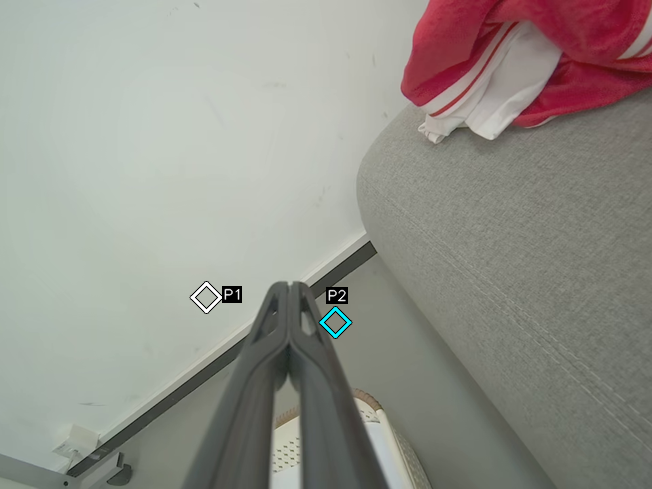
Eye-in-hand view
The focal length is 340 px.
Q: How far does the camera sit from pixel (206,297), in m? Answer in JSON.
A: {"value_m": 0.758}
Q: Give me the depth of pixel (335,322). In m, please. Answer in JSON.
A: {"value_m": 0.748}
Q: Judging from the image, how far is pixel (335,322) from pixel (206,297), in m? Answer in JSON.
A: {"value_m": 0.310}
